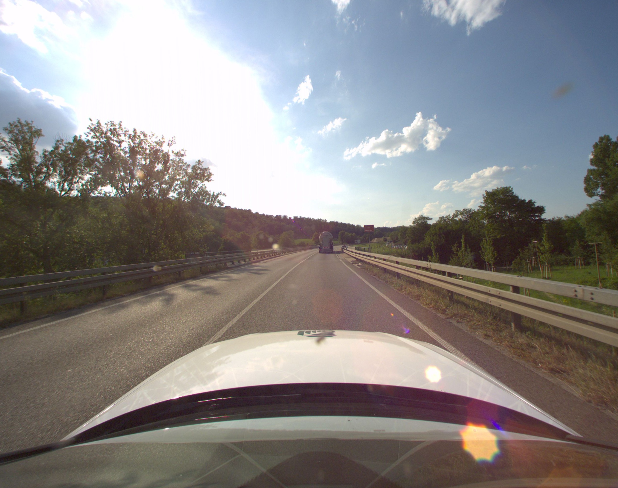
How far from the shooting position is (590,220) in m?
36.9

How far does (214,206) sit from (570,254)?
203ft

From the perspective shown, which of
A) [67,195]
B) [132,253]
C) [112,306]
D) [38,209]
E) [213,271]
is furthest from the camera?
[67,195]

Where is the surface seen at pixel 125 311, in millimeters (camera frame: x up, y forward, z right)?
(-1570, 5380, -4363)

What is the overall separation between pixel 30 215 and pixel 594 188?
114180 mm

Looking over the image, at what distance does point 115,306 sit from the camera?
584cm

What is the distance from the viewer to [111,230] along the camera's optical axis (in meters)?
29.3

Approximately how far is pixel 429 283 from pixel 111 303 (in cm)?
896

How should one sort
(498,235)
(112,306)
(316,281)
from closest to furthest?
(112,306)
(316,281)
(498,235)

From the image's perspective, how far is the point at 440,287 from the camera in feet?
19.1

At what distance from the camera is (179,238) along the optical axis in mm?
36032

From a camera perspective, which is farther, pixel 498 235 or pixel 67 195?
pixel 498 235

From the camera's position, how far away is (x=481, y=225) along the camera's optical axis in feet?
179

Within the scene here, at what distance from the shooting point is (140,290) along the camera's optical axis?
8.16 m

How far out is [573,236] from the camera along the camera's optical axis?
40.9m

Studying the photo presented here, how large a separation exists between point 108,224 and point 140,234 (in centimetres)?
589

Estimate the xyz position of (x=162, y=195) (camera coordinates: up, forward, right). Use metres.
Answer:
(5.66, 28.04, -18.24)

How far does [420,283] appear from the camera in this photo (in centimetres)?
815

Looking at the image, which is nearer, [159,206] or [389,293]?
[389,293]

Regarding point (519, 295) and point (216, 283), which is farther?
point (216, 283)

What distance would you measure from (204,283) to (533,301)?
9543mm

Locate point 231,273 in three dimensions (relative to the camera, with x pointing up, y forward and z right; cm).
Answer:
(-164, 1233, -434)

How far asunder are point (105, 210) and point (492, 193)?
2762 inches
